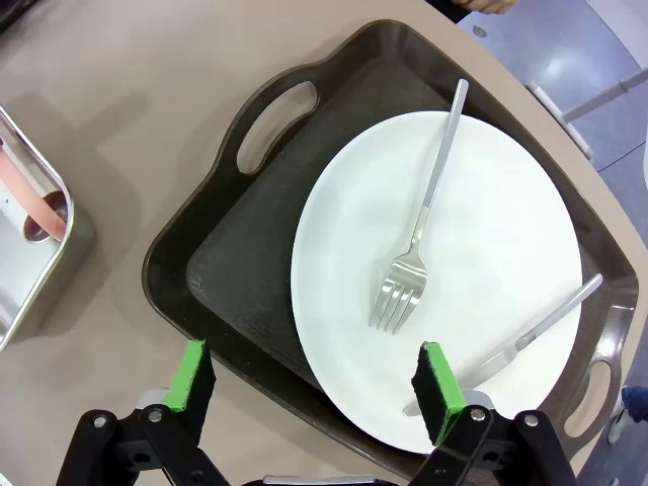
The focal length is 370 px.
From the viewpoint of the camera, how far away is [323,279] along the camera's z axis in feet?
0.769

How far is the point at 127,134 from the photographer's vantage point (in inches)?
9.21

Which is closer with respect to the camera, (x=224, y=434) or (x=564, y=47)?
(x=224, y=434)

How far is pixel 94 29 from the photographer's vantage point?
235mm

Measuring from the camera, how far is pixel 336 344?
0.763 feet

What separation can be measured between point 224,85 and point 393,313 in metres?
0.209

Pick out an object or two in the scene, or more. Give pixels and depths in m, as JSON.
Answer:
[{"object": "fork", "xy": [420, 228], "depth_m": 0.252}, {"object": "white plate", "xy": [476, 263], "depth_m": 0.263}]

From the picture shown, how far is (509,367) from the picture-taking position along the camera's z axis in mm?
260

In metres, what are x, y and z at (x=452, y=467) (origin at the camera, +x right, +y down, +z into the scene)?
(0.029, 0.049, 0.070)

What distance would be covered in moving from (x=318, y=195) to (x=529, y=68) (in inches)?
58.57

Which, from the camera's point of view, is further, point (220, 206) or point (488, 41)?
point (488, 41)

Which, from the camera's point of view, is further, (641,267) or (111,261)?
(641,267)

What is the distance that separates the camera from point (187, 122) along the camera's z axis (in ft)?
0.803

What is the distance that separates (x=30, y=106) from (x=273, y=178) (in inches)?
8.76

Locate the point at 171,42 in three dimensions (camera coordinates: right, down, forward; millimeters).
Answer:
(-126, -170, 248)

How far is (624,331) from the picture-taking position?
0.310m

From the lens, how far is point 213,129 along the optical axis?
9.76 inches

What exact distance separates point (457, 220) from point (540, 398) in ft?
0.565
